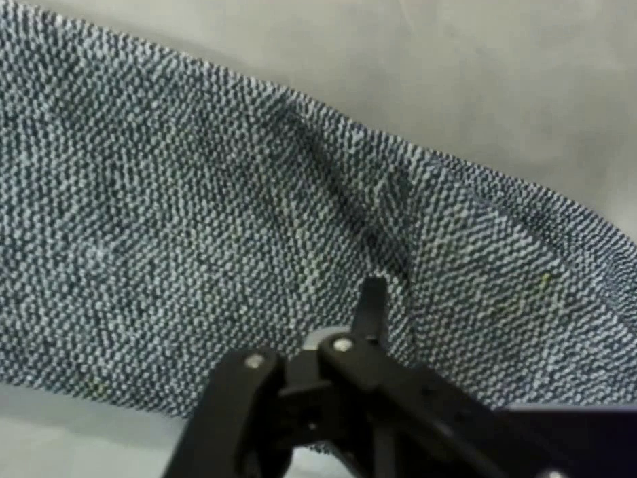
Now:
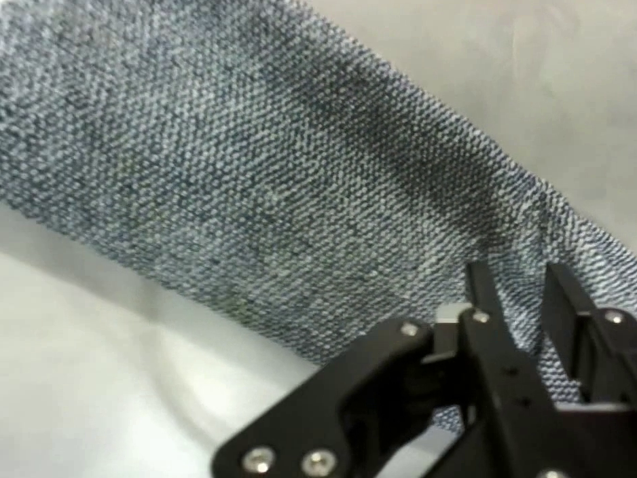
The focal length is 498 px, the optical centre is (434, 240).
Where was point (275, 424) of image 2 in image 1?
on the gripper
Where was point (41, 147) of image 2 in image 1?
out of view
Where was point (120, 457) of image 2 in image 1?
out of view
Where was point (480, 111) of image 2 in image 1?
[374, 79]
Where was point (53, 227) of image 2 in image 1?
out of view
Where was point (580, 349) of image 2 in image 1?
on the gripper
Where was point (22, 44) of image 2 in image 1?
out of view
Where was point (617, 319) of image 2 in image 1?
on the gripper
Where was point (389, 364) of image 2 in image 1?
on the gripper
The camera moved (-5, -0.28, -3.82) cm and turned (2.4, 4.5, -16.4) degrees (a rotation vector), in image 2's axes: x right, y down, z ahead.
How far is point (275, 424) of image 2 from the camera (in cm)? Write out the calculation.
Same point in image 1: it moves with the camera, so can't triangulate
Estimated depth: about 8.9 cm
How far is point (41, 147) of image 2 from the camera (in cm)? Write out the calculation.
Same point in image 1: out of view, so can't triangulate
Estimated depth: about 18.0 cm
